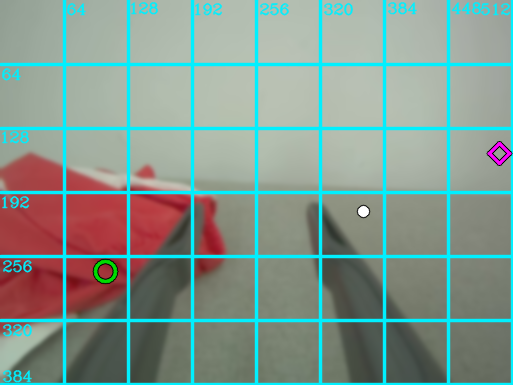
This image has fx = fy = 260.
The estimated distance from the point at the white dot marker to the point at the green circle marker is 32.5 centimeters.
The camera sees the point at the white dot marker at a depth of 38.0 centimeters.
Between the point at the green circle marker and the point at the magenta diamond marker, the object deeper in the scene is the point at the magenta diamond marker.
